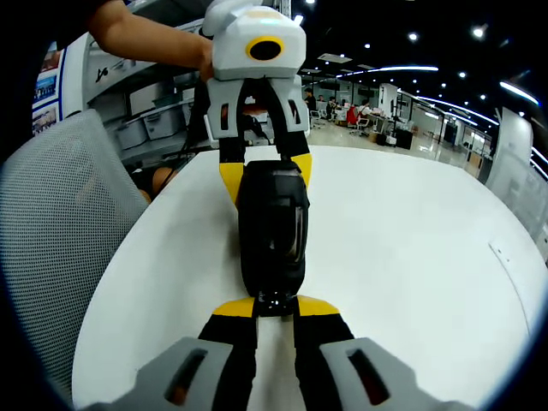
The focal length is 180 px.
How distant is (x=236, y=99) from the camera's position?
0.441 ft

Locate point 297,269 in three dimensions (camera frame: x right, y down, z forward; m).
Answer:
(0.013, 0.037, 0.111)

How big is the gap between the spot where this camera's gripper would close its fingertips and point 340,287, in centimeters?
5.0

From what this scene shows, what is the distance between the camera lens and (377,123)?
3.698m

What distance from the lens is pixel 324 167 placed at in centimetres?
34.8

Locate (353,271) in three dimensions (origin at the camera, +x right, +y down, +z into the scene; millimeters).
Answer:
(69, 55, 149)

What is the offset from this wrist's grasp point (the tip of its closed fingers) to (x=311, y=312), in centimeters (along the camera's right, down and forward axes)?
(1.4, -0.9, -4.2)

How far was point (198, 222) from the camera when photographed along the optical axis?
20.8 cm

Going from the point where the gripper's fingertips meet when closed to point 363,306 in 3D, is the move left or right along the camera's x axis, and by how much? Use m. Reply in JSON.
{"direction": "right", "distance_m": 0.064}

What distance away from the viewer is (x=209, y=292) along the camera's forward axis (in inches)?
5.19

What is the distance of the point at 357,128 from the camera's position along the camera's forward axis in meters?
4.187

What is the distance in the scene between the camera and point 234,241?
0.600 ft

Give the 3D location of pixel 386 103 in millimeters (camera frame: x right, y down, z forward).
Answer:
(3432, -3416, 4195)

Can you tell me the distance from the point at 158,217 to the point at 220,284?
0.495ft

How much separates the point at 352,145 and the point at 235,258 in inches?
144.53

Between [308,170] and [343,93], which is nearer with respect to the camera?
[308,170]

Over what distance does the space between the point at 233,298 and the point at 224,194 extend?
16.8 cm

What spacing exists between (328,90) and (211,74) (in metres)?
6.292

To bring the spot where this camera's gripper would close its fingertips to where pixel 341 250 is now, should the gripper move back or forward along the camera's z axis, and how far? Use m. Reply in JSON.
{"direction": "forward", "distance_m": 0.045}

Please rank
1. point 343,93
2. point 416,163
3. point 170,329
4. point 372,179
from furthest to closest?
point 343,93 > point 416,163 > point 372,179 > point 170,329

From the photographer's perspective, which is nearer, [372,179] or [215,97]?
[215,97]

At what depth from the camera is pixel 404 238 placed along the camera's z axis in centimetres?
18.0

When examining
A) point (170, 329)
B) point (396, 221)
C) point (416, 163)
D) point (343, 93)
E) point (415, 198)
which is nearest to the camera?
point (170, 329)

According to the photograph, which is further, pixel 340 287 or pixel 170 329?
pixel 340 287

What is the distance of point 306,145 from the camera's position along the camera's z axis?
16.1cm

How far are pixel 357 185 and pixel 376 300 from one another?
0.695 ft

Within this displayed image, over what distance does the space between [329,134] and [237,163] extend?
4300 millimetres
